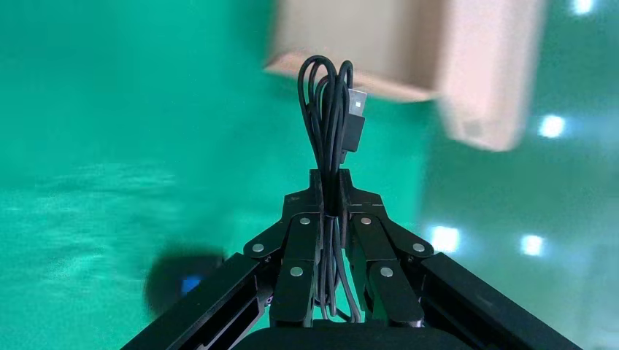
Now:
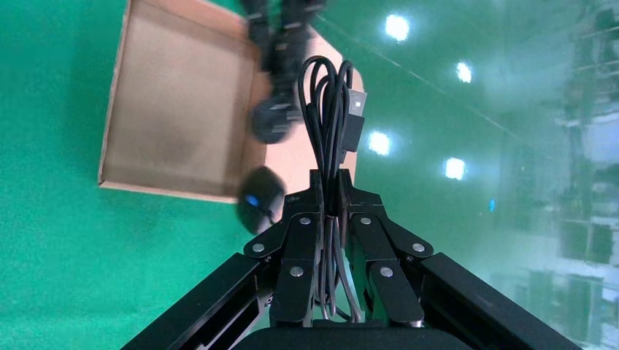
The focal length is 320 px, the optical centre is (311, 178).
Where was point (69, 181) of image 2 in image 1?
[250, 56]
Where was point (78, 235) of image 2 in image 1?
[260, 118]
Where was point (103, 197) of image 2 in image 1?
[282, 77]
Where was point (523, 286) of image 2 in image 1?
out of view
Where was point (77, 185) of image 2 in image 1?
[257, 61]
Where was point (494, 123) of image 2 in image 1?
out of view
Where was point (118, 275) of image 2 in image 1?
[298, 168]
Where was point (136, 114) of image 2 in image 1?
out of view
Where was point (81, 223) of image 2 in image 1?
[263, 105]
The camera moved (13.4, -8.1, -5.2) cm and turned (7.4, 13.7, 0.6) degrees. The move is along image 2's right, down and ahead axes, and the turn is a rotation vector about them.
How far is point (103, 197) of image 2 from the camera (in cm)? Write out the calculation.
In image 1: (282, 77)
Lens distortion: small
Corrected for the turn = (282, 77) rotated by (-7.4, -13.7, -0.6) degrees = (203, 118)
Parallax in x = 203 − 103 = 100 px
Pixels from centre = 203 − 311 = -108 px
Depth = (focal length × move right − pixels from centre × move ahead) / parallax = (320 × 13.4 − (-108) × (-5.2)) / 100 = (4288 − 561.6) / 100 = 3726.4 / 100 = 37.3 cm
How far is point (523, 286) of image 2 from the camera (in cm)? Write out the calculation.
In image 1: out of view, so can't triangulate
Depth by eye ≈ 105.7 cm
